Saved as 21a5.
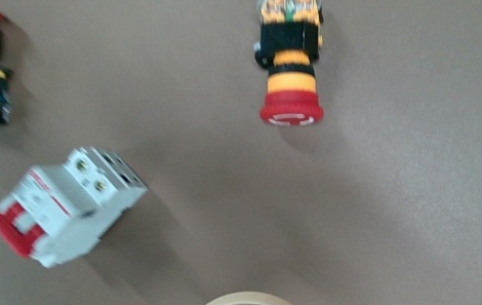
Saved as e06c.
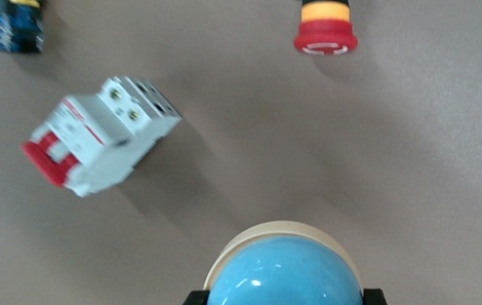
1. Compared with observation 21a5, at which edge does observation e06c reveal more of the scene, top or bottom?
Bottom.
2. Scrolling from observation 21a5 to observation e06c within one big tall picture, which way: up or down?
Down.
